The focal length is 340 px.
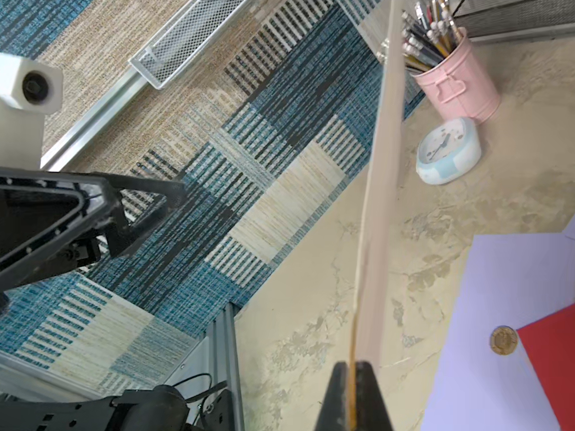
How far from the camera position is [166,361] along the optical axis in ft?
2.618

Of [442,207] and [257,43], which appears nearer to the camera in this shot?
[442,207]

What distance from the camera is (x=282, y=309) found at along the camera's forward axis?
0.603 metres

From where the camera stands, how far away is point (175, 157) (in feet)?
2.205

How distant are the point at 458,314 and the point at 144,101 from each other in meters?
0.588

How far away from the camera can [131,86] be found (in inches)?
23.51

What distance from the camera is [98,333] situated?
0.750 meters

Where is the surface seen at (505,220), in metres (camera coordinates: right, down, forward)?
(0.247, 0.006, 0.345)

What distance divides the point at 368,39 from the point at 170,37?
0.368 metres

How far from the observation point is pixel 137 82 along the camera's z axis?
0.596 meters

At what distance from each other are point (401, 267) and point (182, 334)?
0.535 metres

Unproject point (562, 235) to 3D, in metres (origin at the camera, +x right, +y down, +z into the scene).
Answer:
(0.265, 0.019, 0.284)

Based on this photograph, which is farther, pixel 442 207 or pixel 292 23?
pixel 292 23

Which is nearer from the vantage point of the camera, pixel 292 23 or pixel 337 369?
pixel 337 369

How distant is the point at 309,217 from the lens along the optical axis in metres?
0.761

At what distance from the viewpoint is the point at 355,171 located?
747 mm

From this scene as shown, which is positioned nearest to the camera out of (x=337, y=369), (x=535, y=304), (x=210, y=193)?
(x=337, y=369)

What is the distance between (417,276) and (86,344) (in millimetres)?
659

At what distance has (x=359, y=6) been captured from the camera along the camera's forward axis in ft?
2.104

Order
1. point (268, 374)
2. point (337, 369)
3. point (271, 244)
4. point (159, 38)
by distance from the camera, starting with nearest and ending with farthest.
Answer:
point (337, 369)
point (268, 374)
point (159, 38)
point (271, 244)

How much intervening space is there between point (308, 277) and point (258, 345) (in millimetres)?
128

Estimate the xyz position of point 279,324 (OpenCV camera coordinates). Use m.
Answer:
(-0.007, 0.167, 0.582)

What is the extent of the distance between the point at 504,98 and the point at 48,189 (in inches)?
21.57
